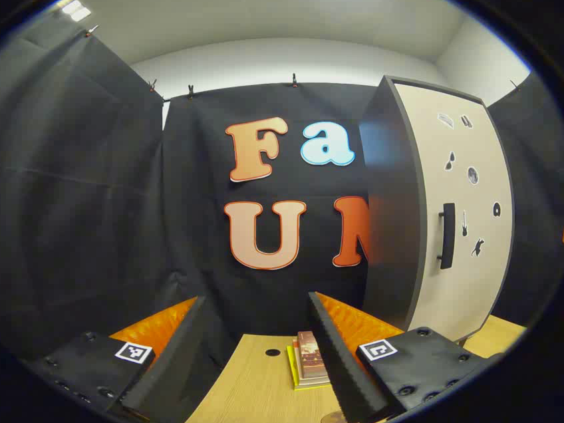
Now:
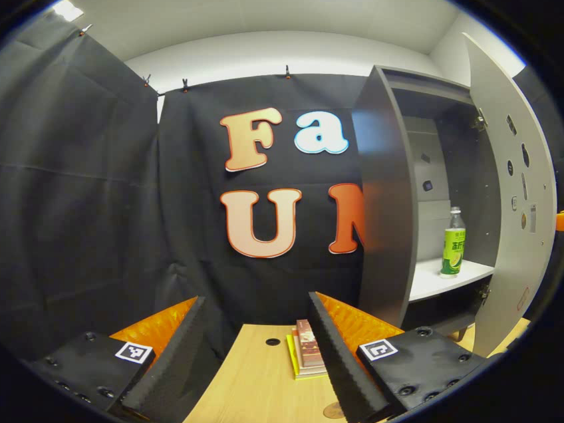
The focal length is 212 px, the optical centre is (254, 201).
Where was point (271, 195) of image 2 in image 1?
[275, 206]
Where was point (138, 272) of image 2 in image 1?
[138, 280]
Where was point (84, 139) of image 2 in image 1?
[87, 144]
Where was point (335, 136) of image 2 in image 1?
[341, 148]
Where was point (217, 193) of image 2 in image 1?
[220, 204]
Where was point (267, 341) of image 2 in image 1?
[266, 351]
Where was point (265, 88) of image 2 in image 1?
[271, 97]
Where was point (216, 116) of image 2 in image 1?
[221, 125]
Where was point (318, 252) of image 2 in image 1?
[322, 265]
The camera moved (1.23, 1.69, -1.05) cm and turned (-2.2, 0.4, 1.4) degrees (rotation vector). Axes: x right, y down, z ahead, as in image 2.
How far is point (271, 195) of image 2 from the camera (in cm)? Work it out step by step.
In image 1: (275, 206)
Lens distortion: small
Without the rotation = (275, 206) rotated by (2.2, -0.4, -1.4) degrees = (274, 197)
Disparity in x = 274 − 271 = 3 px, too small to triangulate
Estimated depth ≈ 91.1 cm
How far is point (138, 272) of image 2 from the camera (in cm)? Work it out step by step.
In image 1: (138, 280)
Lens distortion: too large to triangulate
Estimated depth ≈ 69.6 cm
